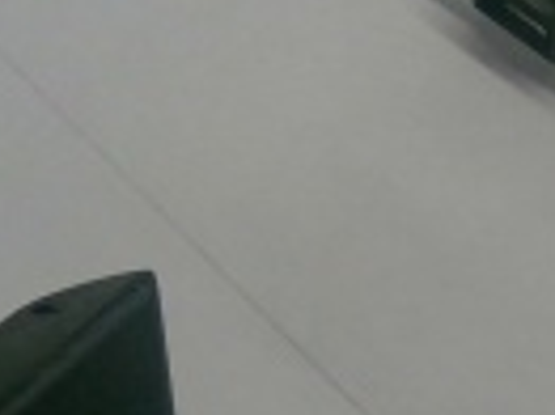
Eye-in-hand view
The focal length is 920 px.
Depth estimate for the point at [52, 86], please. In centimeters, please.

23.6 cm

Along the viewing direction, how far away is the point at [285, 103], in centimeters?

22.0 cm

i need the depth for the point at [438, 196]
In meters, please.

0.199 m

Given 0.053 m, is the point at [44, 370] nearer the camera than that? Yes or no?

no

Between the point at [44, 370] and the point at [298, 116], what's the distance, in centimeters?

14.6 cm

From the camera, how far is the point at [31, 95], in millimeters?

236 mm

